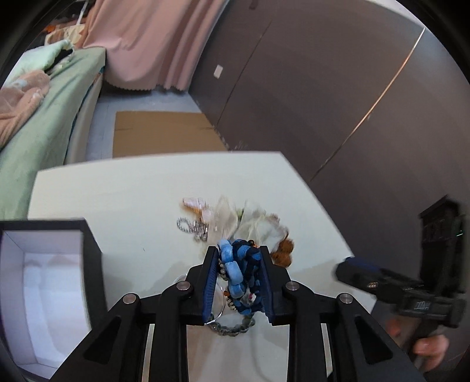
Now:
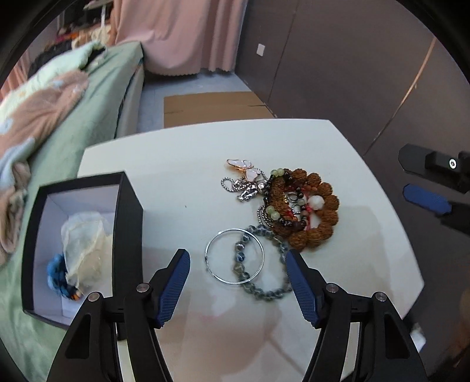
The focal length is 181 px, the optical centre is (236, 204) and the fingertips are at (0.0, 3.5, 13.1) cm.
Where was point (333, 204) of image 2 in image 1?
[288, 247]
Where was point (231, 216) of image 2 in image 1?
[190, 257]
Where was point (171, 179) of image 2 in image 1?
[127, 218]
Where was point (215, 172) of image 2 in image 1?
[171, 211]
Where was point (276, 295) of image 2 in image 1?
[241, 330]
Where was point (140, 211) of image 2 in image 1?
[99, 255]
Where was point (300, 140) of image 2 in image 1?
[254, 176]
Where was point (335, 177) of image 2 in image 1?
[289, 218]
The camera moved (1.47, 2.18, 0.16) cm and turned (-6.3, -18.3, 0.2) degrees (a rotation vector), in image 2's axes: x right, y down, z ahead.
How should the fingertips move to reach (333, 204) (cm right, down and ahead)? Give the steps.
Match in image 1: (288, 247)
Lens distortion: too large to triangulate
Depth: about 17.5 cm
Right of the camera: about 10.5 cm
Down from the camera: about 0.0 cm
Offset = (right, down, depth) - fingertips = (10.5, 0.0, 17.5) - (0.0, 3.5, 13.1) = (10.5, -3.5, 4.4) cm
Between the fingers? no
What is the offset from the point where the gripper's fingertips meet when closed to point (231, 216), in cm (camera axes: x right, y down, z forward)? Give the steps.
Match in image 1: (190, 257)
Lens distortion: too large to triangulate
Depth: about 17.4 cm
Right of the camera = (x - centre x) * depth / focal length = (231 - 236) * 17.4 / 181 = -0.5 cm
Down from the camera = (y - centre y) * depth / focal length = (216 - 204) * 17.4 / 181 = 1.2 cm
Offset = (right, down, depth) - fingertips = (-0.5, 1.2, 17.4) - (0.0, 3.5, 13.1) = (-0.5, -2.3, 4.3) cm
Between the fingers? no
